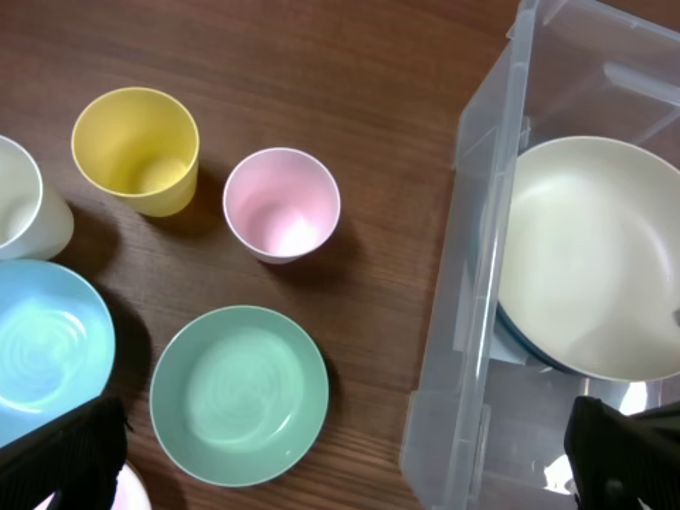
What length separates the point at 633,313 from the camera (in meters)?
0.379

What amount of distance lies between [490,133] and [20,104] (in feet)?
1.202

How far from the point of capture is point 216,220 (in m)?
0.379

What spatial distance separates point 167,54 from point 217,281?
204 mm

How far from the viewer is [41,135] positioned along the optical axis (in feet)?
1.208

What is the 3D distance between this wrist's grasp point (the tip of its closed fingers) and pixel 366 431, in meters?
0.293

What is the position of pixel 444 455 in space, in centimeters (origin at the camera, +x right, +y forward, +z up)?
(6.0, 26.0, -11.5)

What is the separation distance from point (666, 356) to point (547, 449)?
0.411 ft

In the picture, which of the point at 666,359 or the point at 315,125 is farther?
the point at 315,125

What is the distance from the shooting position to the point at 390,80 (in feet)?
1.428

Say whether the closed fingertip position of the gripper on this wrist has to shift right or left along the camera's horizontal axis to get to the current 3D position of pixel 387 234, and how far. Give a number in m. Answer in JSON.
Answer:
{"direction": "right", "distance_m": 0.041}

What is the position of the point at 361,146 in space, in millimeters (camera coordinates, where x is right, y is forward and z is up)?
(20, 416, 98)

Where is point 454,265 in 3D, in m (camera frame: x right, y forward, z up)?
(0.093, 0.372, -0.009)

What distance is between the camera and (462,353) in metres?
0.272

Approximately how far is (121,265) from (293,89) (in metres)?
0.210

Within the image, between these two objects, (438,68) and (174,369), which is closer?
(174,369)

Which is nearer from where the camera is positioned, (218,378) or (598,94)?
(218,378)

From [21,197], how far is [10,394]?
14.3cm

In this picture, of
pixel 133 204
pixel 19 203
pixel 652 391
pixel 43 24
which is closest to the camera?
pixel 133 204

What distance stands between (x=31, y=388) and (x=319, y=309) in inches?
8.47

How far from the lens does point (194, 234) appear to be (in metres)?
0.374

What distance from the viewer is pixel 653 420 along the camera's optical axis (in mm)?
258

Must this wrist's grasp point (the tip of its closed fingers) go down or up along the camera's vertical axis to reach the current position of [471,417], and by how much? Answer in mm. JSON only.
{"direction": "down", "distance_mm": 55}

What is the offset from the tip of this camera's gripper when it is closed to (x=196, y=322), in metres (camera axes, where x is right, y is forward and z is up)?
(-0.101, 0.226, -0.013)

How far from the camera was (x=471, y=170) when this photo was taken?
36.0cm

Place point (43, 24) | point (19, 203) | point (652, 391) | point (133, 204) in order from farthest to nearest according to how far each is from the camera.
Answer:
1. point (652, 391)
2. point (43, 24)
3. point (19, 203)
4. point (133, 204)

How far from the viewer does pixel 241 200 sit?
13.42 inches
